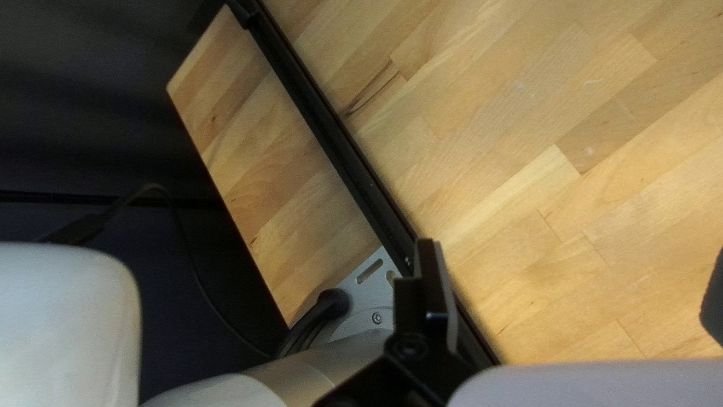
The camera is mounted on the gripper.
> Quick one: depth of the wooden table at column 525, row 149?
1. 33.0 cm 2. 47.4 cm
1
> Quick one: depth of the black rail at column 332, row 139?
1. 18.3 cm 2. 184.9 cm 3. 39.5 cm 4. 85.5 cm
3
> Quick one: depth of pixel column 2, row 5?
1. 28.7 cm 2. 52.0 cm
2
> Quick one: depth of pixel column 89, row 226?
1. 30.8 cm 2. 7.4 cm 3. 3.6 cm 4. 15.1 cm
1
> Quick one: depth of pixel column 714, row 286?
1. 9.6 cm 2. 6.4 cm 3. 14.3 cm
3
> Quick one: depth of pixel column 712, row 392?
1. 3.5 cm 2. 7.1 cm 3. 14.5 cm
2
